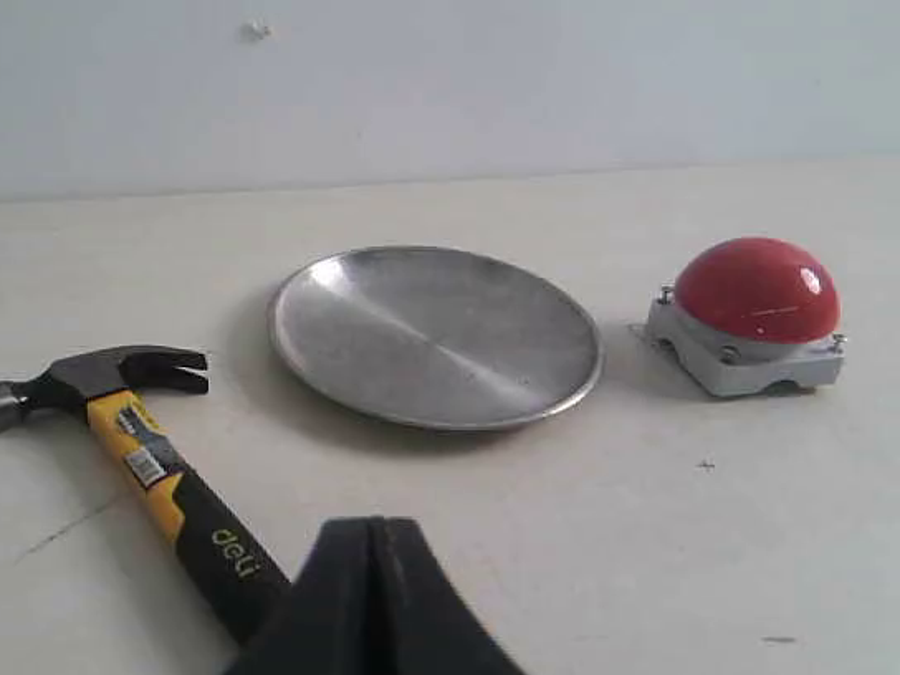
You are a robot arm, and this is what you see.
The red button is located 412 millimetres from the end effector's fingertips.
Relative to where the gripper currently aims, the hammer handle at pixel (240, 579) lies 50 millimetres left and 118 millimetres down.
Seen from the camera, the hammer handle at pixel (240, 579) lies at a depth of 314 millimetres.
